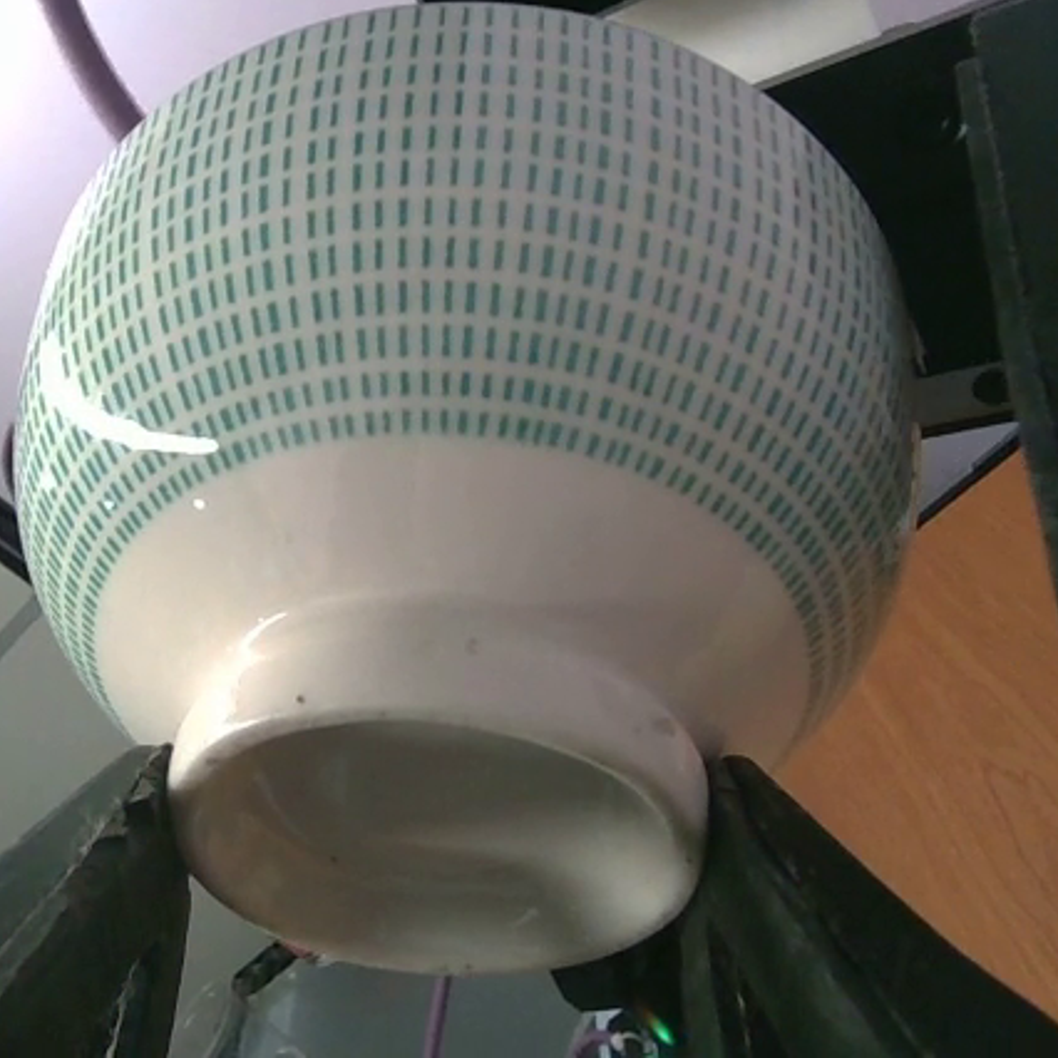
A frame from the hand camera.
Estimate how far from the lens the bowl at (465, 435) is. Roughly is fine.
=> 3 inches
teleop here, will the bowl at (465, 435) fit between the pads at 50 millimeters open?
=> no
